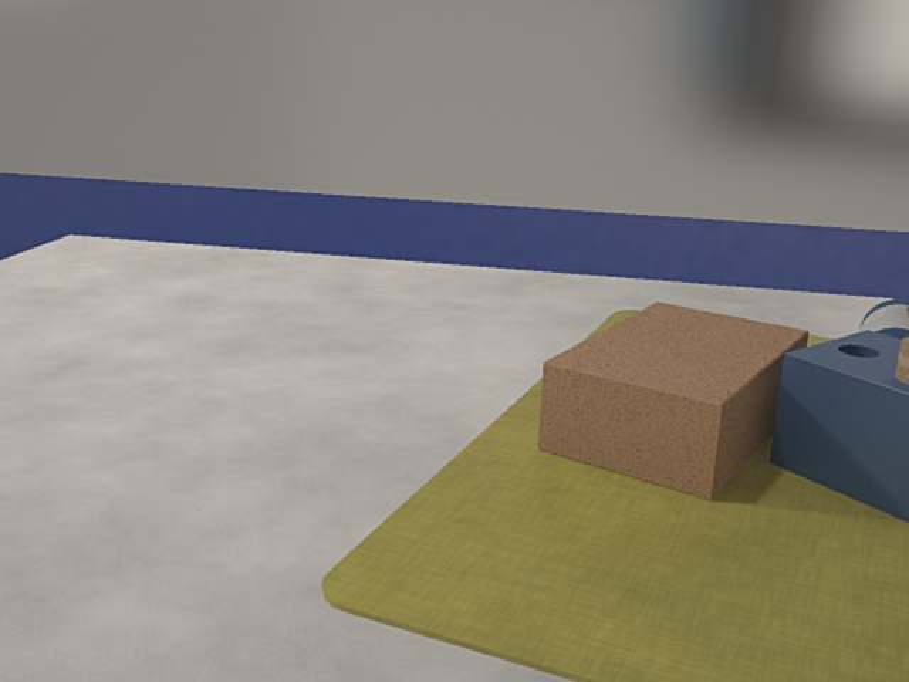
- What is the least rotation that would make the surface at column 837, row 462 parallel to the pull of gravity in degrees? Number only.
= 0
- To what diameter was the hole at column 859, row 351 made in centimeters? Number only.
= 2
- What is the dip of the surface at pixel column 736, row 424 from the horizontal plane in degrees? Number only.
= 90
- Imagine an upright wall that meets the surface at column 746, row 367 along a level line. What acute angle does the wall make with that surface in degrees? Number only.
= 90
